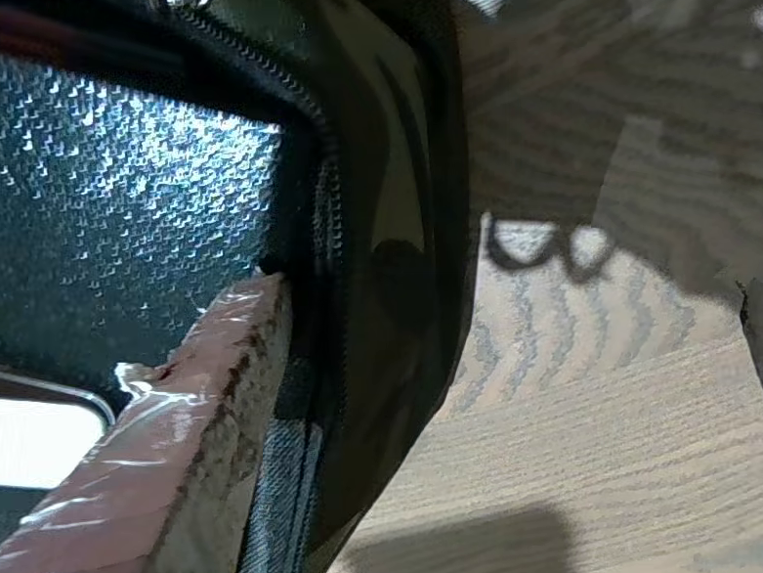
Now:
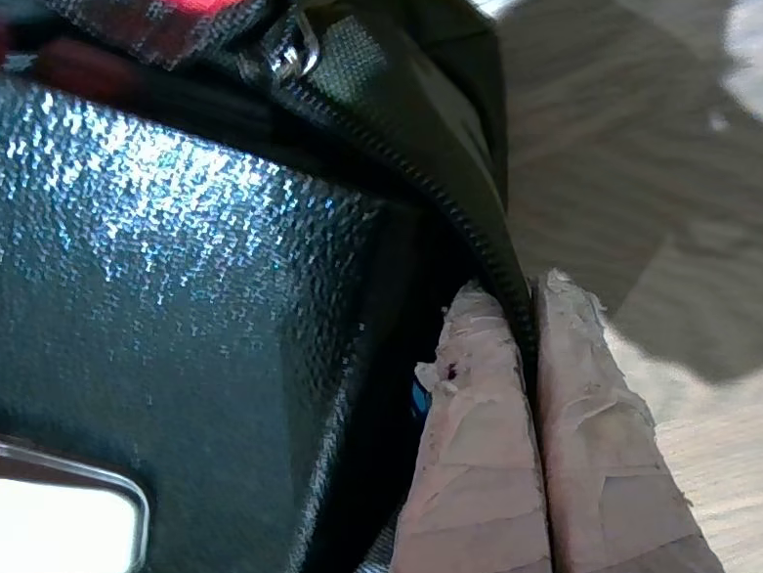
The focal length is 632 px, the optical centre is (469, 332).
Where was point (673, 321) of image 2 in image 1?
[686, 245]
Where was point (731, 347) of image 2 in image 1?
[738, 269]
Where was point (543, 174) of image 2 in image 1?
[544, 105]
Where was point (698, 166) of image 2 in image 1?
[699, 85]
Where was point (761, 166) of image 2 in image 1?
out of view
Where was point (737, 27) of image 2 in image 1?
out of view
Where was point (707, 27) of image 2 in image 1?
out of view
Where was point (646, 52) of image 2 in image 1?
out of view
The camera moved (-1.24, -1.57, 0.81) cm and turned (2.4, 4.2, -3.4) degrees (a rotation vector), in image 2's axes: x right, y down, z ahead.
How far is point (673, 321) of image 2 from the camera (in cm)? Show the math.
In image 1: (686, 245)
Lens distortion: small
With the camera's turn undone = (686, 245) rotated by (-2.4, -4.2, 3.4) degrees = (638, 285)
Parallax in y = 285 - 321 = -36 px
Pixels from centre = 285 - 332 = -47 px
Depth = (focal length * move down - pixels from centre * move ahead) / parallax = (632 * (-1.57) - (-47) * 0.81) / (-36) = (-992.24 - (-38.07)) / (-36) = -954.17 / (-36) = 26.5 cm
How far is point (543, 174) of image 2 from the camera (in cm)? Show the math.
In image 1: (544, 105)
Lens distortion: small
With the camera's turn undone = (544, 105) rotated by (-2.4, -4.2, 3.4) degrees = (509, 139)
Parallax in y = 139 - 174 = -35 px
Pixels from centre = 139 - 332 = -193 px
Depth = (focal length * move down - pixels from centre * move ahead) / parallax = (632 * (-1.57) - (-193) * 0.81) / (-35) = (-992.24 - (-156.33)) / (-35) = -835.91 / (-35) = 23.9 cm
